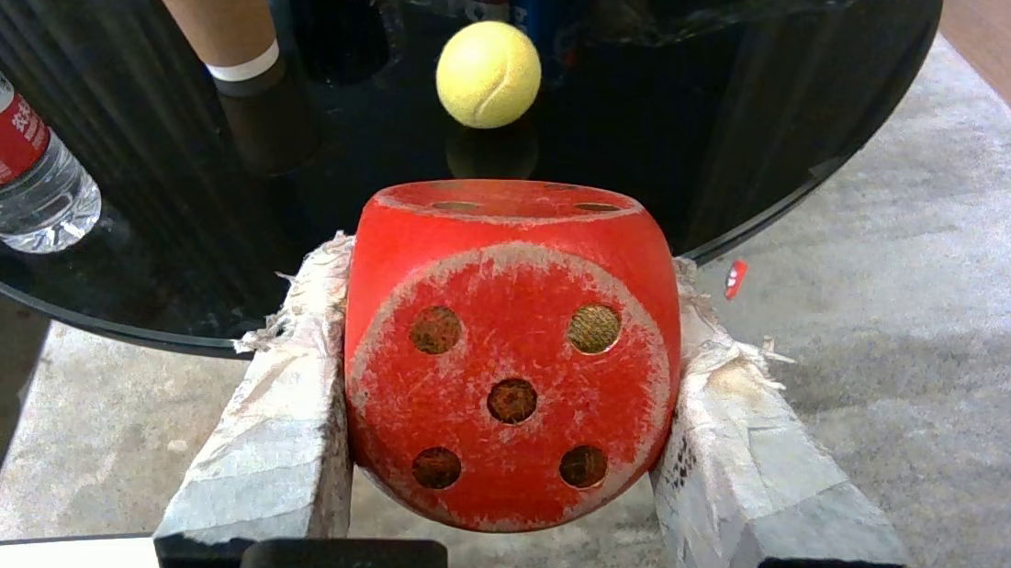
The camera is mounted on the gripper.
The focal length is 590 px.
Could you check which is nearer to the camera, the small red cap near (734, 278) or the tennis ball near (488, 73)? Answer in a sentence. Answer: Comparing the small red cap near (734, 278) and the tennis ball near (488, 73), the smaller distance from the camera belongs to the tennis ball.
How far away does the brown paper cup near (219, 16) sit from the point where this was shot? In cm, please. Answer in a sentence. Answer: The brown paper cup near (219, 16) appears at a camera distance of 41.0 cm.
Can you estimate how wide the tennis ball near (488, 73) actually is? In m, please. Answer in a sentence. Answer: In reality, the tennis ball near (488, 73) is 0.064 m wide.
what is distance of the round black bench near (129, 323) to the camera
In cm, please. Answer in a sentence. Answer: The round black bench near (129, 323) sits 34.0 cm from the camera.
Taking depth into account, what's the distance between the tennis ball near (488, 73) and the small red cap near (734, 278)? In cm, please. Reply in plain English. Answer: Straight-line distance, the tennis ball near (488, 73) to the small red cap near (734, 278): 58.6 cm.
